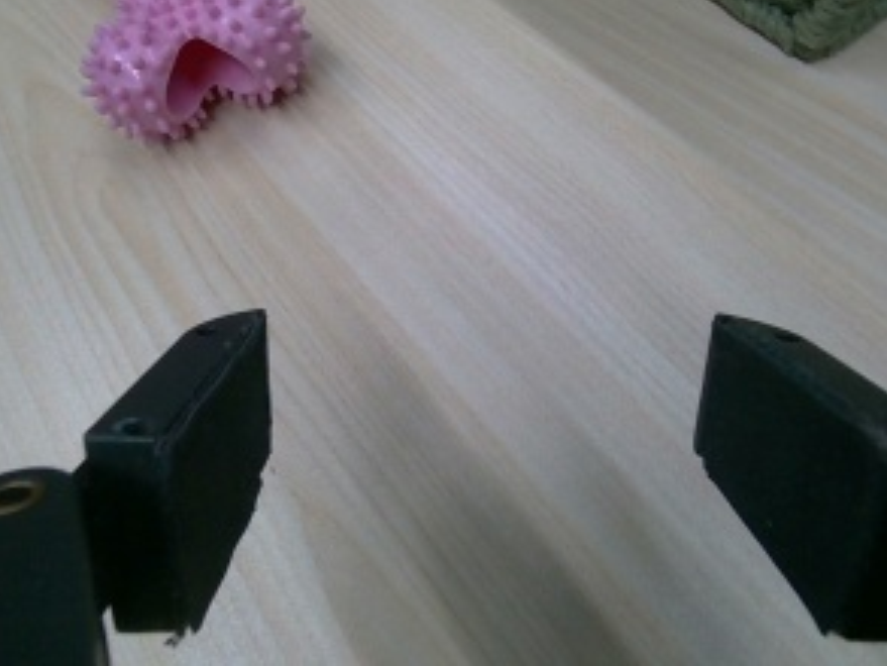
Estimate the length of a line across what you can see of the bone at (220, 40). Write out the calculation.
Physical size ≈ 5.3 cm
Edges: (92, 40), (307, 40)
Apparent size = 307 − 92 = 215 px
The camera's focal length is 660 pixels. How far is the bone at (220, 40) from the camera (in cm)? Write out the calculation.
Distance from the camera = focal length × physical size / apparent size = 660 × 5.3 / 215 = 16.3 cm
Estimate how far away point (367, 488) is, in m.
0.136
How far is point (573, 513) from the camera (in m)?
0.130
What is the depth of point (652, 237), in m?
0.153
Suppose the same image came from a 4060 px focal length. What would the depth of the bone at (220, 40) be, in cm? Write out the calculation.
Distance from the camera = focal length × physical size / apparent size = 4060 × 5.3 / 215 = 100.1 cm
